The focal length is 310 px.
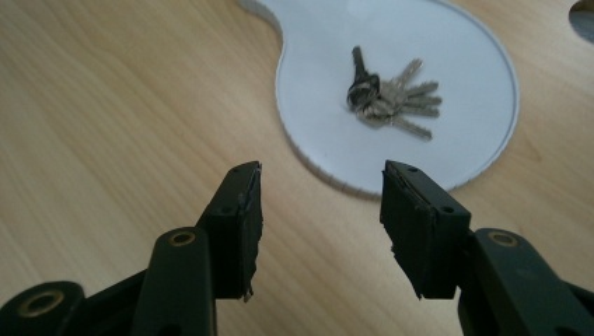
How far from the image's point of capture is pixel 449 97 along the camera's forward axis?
211 millimetres

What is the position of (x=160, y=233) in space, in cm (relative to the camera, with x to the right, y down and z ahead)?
(-9.2, 4.4, 20.6)

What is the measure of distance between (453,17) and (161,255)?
0.850 feet

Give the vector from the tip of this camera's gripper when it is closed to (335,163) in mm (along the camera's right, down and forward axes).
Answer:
(17, -12, 86)

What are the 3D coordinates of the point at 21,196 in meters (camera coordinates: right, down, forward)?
(-0.202, 0.021, 0.222)

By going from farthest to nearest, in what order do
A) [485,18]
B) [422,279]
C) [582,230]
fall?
[485,18], [582,230], [422,279]

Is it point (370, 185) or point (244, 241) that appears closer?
point (244, 241)

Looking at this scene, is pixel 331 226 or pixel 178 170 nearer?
pixel 331 226

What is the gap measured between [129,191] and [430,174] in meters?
0.21

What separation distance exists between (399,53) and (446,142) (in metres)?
0.07

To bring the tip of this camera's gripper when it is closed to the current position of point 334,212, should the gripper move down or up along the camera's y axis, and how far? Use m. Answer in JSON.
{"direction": "down", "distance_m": 0.021}

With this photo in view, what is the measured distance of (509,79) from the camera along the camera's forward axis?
0.21 meters

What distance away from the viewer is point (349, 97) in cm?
20.8

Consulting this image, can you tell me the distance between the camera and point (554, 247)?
18.6 cm

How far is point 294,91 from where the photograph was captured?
0.710 ft

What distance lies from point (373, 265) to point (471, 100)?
132 mm

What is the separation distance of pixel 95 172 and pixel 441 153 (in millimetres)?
245

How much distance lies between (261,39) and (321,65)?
0.206ft

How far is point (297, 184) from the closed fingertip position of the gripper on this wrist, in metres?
0.10

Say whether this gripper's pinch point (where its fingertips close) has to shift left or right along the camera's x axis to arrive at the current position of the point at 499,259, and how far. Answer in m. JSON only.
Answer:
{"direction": "right", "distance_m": 0.032}

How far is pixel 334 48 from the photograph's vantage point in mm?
228

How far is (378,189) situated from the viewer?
19.0 centimetres

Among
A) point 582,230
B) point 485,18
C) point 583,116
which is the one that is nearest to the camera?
point 582,230

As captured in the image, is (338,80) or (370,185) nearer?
(370,185)

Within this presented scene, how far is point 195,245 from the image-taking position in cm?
6.7

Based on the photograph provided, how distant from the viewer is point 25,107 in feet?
0.81

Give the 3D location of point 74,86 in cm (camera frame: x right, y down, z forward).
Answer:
(-18.4, -6.9, 25.1)
